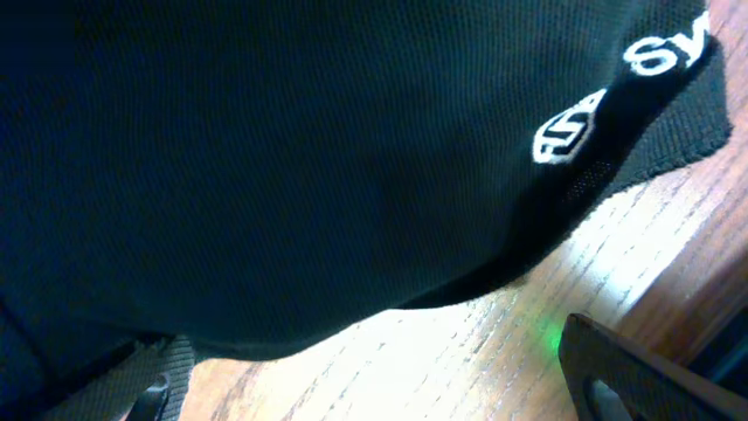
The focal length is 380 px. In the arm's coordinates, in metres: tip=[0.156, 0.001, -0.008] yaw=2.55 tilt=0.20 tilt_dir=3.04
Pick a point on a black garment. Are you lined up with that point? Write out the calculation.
Black garment: pixel (286, 171)
Where the gripper would land: (363, 322)
Error right in the picture ≈ -0.017 m
Error up in the picture ≈ 0.044 m
Picture right, in the arm's axes = (cos(yaw), sin(yaw)) = (cos(2.55), sin(2.55)) = (-0.830, 0.558)
Picture up, in the arm's axes = (-sin(yaw), cos(yaw)) = (-0.558, -0.830)
Move = error right * picture right + error up * picture up = -0.017 * (-0.830, 0.558) + 0.044 * (-0.558, -0.830) = (-0.010, -0.046) m
Target = tip + move = (0.156, 0.001) + (-0.010, -0.046) = (0.146, -0.045) m
Length of the move = sqrt((-0.010)^2 + (-0.046)^2) = 0.047 m
Lined up (within 0.02 m)? 0.047 >= 0.02, so no
